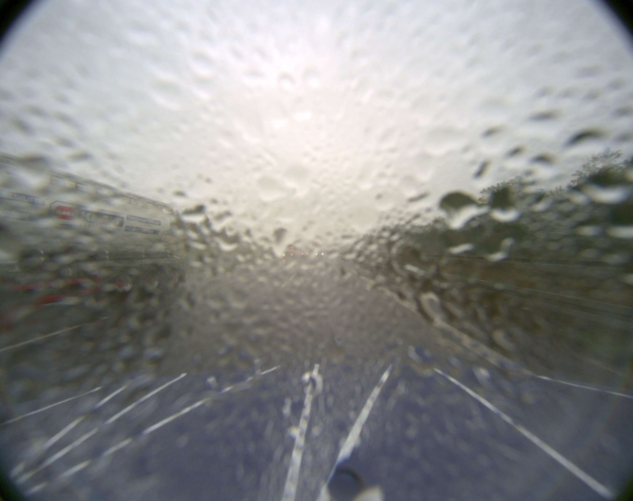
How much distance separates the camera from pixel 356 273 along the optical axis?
15.1 meters

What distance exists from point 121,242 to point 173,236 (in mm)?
3166

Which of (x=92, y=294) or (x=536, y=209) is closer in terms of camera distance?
(x=92, y=294)

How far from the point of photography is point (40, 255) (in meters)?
5.37

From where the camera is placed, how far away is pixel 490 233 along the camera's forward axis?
3842 cm

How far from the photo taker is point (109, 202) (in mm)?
6962

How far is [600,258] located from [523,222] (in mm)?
10654

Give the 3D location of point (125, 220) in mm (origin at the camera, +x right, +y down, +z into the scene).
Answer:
(-6459, -1078, 7451)

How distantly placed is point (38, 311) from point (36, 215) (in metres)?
2.47

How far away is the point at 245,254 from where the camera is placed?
46.2 meters

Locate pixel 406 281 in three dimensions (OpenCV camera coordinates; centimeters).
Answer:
(420, 135, 1046)

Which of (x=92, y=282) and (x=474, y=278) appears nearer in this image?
(x=92, y=282)

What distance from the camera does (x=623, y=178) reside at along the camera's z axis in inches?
865

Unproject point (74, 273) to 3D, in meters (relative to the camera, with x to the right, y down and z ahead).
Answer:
(-7.24, 0.59, 6.62)

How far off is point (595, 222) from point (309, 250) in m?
53.3

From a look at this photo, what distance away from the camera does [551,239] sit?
27226mm

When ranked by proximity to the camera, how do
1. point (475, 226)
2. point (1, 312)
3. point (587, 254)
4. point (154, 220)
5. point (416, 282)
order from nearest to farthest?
1. point (1, 312)
2. point (154, 220)
3. point (416, 282)
4. point (587, 254)
5. point (475, 226)

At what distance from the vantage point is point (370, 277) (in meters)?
13.0

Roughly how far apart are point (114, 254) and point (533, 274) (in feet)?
37.1

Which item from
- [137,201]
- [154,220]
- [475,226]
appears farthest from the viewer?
[475,226]

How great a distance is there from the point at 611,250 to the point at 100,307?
1543 inches

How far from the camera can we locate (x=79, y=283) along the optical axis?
7.03 metres

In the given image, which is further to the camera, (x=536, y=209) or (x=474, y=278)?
(x=536, y=209)
